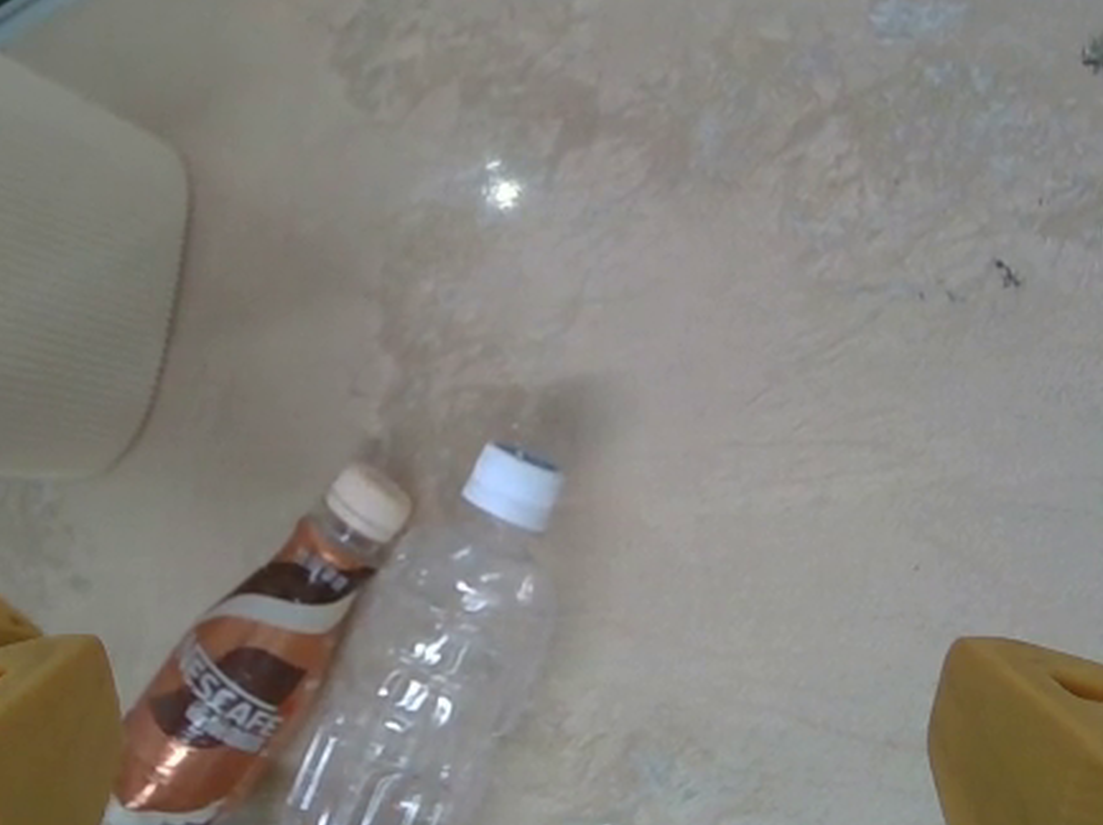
<question>which is tinier in reality, the bottle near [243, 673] or the white cap near [513, 482]?</question>
<answer>The white cap.</answer>
<question>For horizontal centring in the photo, must the bottle travel left or right?</question>
<answer>Right.</answer>
<question>In camera terms, the target is the bottle near [243, 673]: what left/right, up/down and forward/back move should the white cap near [513, 482] make to get there? (Unit: mm)</question>
<answer>Left: 103 millimeters, down: 80 millimeters, forward: 45 millimeters.</answer>
